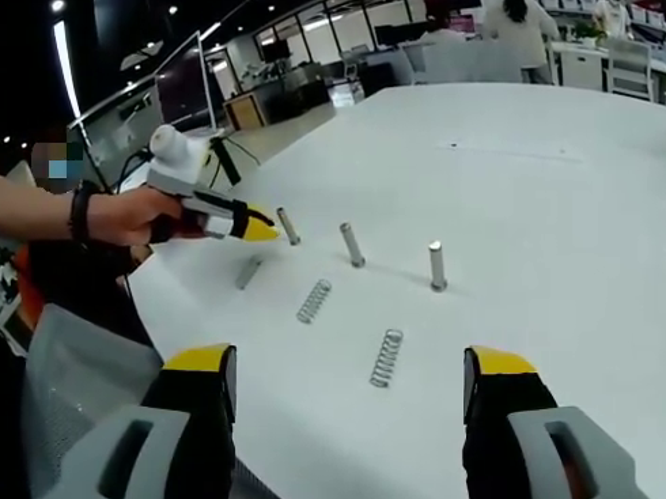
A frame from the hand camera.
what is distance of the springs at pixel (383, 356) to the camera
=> 243 mm
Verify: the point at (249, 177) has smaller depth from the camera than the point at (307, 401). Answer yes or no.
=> no
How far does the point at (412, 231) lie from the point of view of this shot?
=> 357 mm
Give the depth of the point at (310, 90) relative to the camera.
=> 4676 mm
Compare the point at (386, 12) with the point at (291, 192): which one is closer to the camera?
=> the point at (291, 192)
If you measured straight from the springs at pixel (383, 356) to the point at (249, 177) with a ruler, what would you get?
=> 606 mm
